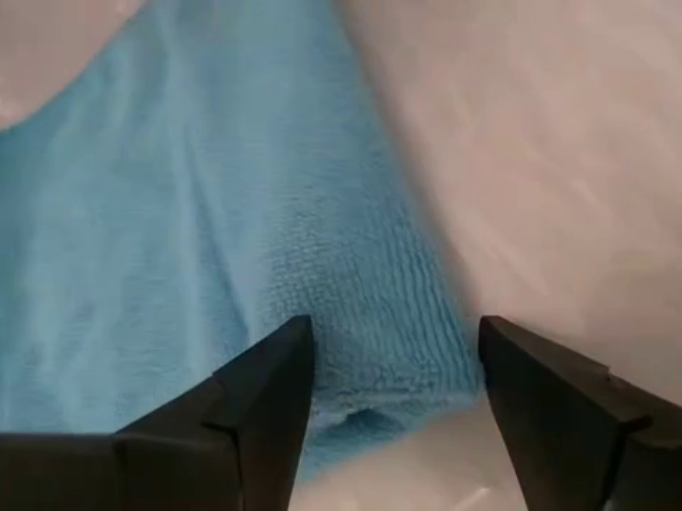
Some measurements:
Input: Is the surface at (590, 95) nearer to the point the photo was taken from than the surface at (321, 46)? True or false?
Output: true
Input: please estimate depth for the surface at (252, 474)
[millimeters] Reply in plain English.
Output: Roughly 62 mm from the viewpoint.
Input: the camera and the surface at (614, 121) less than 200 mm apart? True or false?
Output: true
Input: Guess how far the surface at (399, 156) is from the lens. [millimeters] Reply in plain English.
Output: Close to 130 mm.
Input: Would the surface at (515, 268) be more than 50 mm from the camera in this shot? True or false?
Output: true
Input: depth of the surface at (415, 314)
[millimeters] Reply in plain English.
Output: Close to 113 mm.
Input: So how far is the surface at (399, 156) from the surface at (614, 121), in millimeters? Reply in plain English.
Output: Somewhere around 54 mm.
